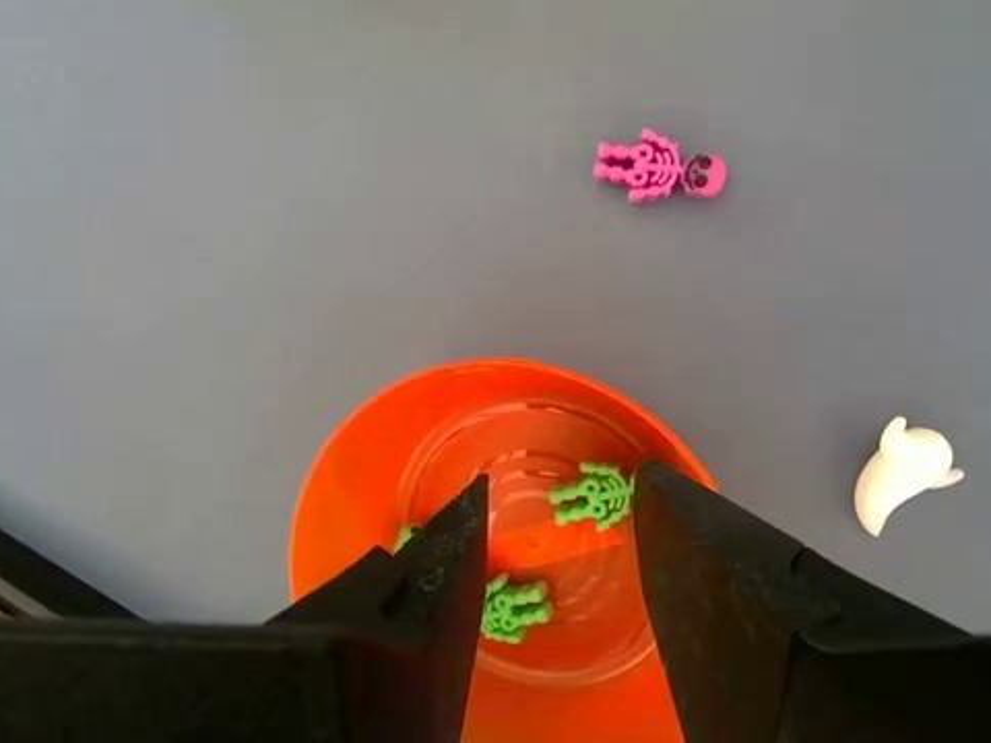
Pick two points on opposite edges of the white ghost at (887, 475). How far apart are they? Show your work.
Real span ~ 2.6 cm
Opposite edges: (853, 498), (944, 438)
Span in the image = sqrt((944 - 853)**2 + (498 - 438)**2) = 109 px
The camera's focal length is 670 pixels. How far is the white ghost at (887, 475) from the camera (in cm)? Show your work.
Distance = focal length * real span / span in the image = 670 * 2.6 / 109 = 16.0 cm
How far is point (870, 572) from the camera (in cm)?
18.3
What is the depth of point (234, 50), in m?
0.218
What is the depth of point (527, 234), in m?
0.198
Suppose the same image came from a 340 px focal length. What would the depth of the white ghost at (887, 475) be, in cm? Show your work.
Distance = focal length * real span / span in the image = 340 * 2.6 / 109 = 8.1 cm
